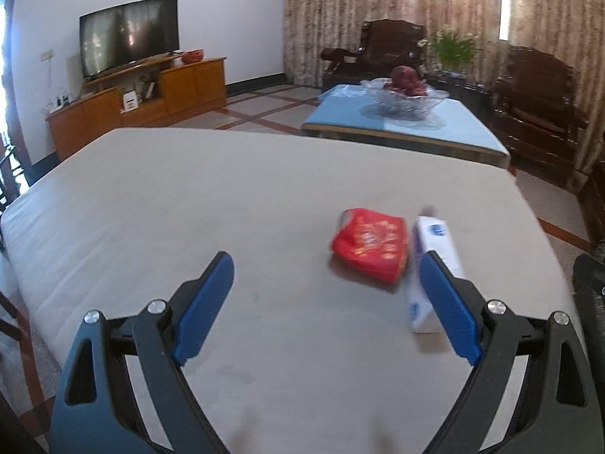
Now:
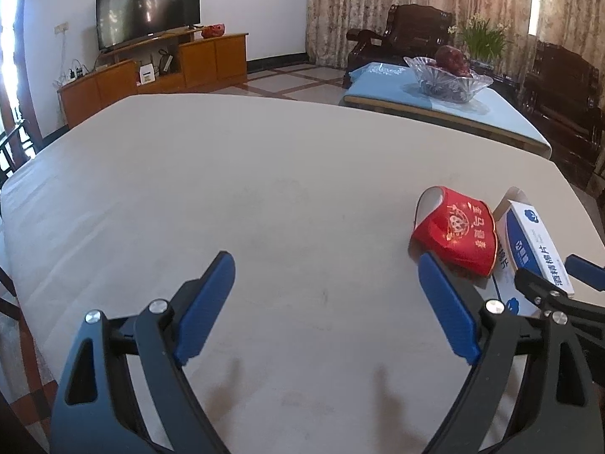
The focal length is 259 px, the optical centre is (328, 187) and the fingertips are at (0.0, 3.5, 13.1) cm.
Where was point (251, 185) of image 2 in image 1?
[211, 213]
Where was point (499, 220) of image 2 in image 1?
[411, 235]
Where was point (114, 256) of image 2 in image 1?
[108, 273]
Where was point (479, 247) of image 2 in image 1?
[386, 259]
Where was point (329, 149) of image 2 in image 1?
[276, 179]
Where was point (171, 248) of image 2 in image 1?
[151, 265]
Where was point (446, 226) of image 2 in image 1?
[355, 242]
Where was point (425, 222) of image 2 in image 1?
[336, 239]
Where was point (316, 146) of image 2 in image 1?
[266, 177]
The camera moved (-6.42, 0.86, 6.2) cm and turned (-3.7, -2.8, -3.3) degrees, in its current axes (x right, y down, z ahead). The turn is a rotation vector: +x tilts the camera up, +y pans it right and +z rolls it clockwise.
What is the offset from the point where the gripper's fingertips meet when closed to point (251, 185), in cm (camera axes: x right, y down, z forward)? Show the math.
Match in image 1: (211, 213)
Lens distortion: too large to triangulate
Estimated depth ≈ 29.6 cm
Right of the camera ≈ -9.0 cm
Down from the camera ≈ -0.2 cm
From the fingertips = (right, down, depth) − fingertips = (-9.0, -0.2, 29.6) − (0.0, 3.5, 13.1) = (-9.0, -3.7, 16.5) cm
Between the fingers? no
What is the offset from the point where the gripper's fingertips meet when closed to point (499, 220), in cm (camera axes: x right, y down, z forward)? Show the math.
Match in image 1: (411, 235)
Lens distortion: too large to triangulate
Estimated depth ≈ 20.9 cm
Right of the camera ≈ 16.6 cm
Down from the camera ≈ 3.2 cm
From the fingertips = (right, down, depth) − fingertips = (16.6, 3.2, 20.9) − (0.0, 3.5, 13.1) = (16.6, -0.3, 7.8) cm
Between the fingers? no
